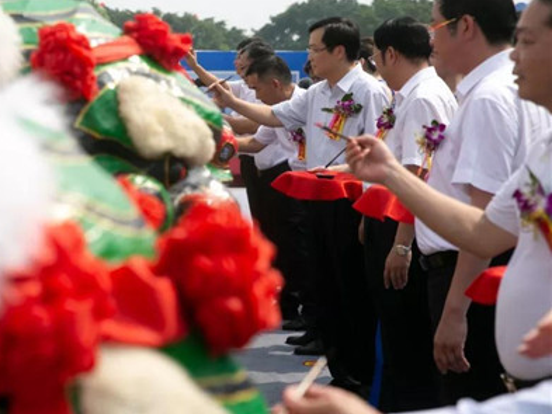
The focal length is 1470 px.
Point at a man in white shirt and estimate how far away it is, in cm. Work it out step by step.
Location: (392, 236)
Opposite edges: (401, 410), (406, 17)
Size in the image = √((406 - 401)² + (410 - 17)²) = 393 px
Real size ≈ 129.9 cm
Depth = focal length × real size / size in the image = 1470 × 129.9 / 393 = 485.9 cm
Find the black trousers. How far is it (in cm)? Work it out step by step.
Location: (401, 326)
Opposite edges: (382, 222), (416, 410)
Size in the image = √((416 - 382)² + (410 - 222)²) = 191 px
Real size ≈ 62.9 cm
Depth = focal length × real size / size in the image = 1470 × 62.9 / 191 = 484.1 cm
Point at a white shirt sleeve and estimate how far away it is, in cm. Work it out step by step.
Location: (486, 145)
Opposite edges: (479, 188), (493, 100)
Size in the image = √((493 - 479)² + (188 - 100)²) = 89 px
Real size ≈ 24.2 cm
Depth = focal length × real size / size in the image = 1470 × 24.2 / 89 = 399.7 cm
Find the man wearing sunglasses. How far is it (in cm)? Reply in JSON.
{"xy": [471, 169], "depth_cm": 398.1}
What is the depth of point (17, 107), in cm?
280.7
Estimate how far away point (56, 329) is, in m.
2.599
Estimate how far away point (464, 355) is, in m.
4.040
